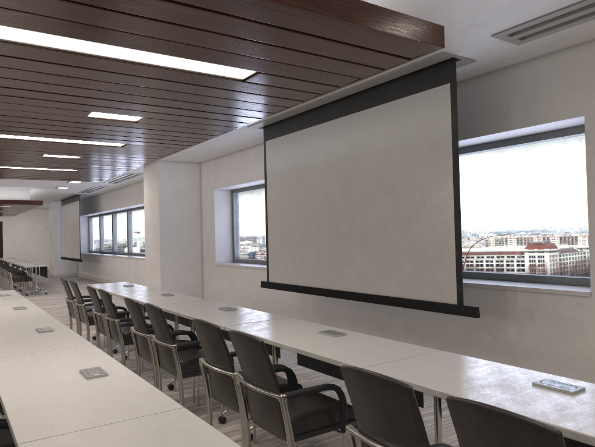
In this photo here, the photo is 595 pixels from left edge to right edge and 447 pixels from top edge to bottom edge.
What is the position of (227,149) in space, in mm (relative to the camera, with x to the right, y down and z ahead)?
(-1211, -1275, 8914)

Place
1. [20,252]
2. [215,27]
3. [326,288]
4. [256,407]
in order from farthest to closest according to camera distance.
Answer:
[20,252], [326,288], [256,407], [215,27]

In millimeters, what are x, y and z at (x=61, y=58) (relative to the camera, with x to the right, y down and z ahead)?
(-1325, -927, 2897)

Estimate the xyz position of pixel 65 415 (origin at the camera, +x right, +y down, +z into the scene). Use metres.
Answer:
(-0.88, 0.73, 1.95)

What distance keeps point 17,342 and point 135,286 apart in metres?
3.78

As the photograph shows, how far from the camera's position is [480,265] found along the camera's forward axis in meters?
5.49

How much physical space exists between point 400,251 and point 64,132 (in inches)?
135

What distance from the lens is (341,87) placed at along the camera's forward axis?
3.60m

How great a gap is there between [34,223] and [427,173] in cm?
2318

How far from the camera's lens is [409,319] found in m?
5.76

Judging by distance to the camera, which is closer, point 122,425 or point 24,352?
point 122,425

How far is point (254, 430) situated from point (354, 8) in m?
2.78

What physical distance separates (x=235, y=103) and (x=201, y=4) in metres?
1.70

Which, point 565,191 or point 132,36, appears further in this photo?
point 565,191

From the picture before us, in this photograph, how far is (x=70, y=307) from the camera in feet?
22.8

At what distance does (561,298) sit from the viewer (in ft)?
14.2

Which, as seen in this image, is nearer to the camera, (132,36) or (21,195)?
(132,36)

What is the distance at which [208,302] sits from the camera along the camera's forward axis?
5.18 m

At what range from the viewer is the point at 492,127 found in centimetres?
487

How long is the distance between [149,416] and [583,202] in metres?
4.20

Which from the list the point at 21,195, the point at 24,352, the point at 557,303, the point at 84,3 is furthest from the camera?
the point at 21,195

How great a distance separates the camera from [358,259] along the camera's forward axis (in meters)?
5.50

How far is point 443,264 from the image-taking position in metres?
4.57
